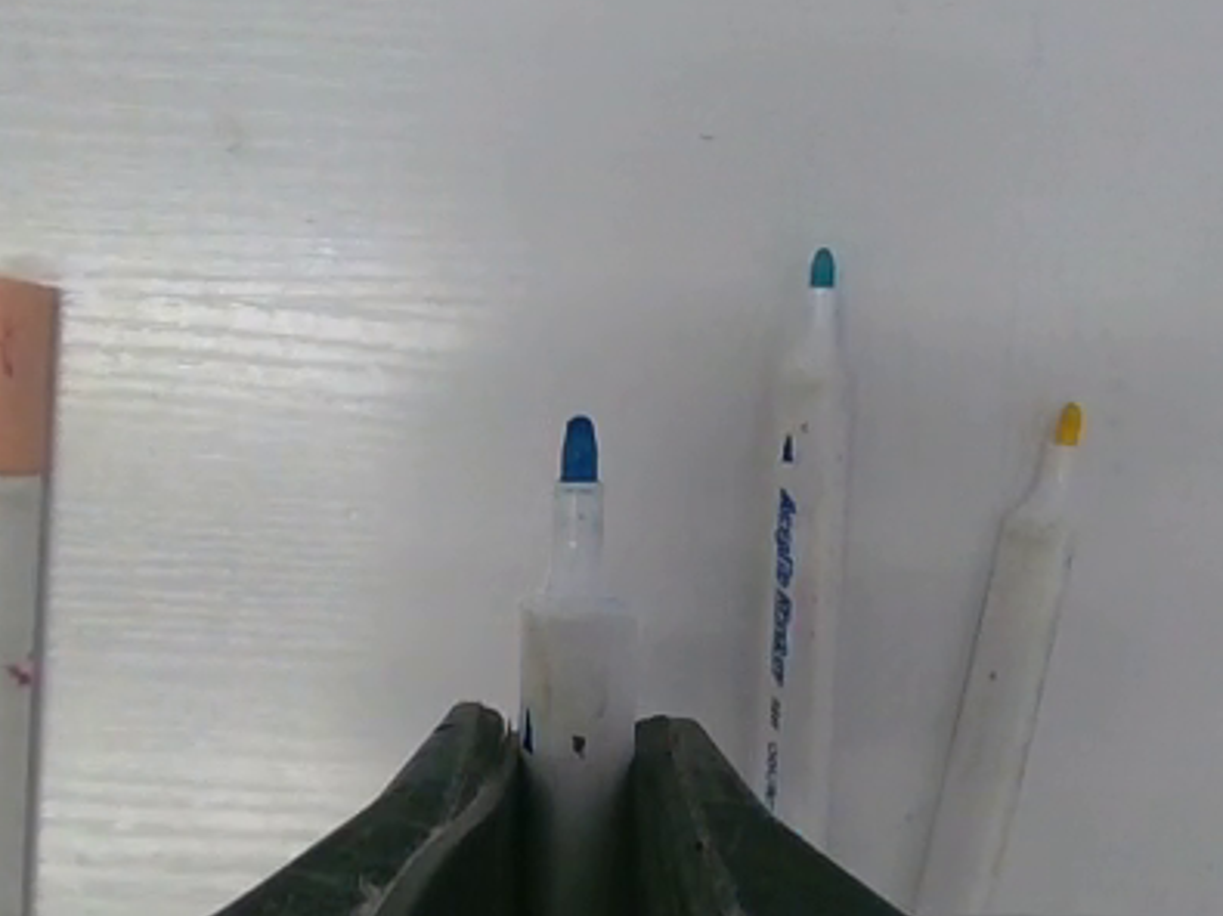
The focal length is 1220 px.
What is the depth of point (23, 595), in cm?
19.8
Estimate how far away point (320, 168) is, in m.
0.195
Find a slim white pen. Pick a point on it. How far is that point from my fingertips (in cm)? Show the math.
Where the fingertips would meet: at (575, 737), depth ≈ 14.9 cm
Slim white pen: at (812, 385), depth ≈ 20.4 cm
Ahead = object depth − fingertip depth = 20.4 − 14.9 = 5.5 cm
Right of the fingertips ≈ 3.9 cm
Down from the fingertips ≈ -5.2 cm
Total distance = √(ahead² + right² + down²) = √(5.5² + 3.9² + (-5.2)²) = 8.5 cm
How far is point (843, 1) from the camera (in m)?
0.198
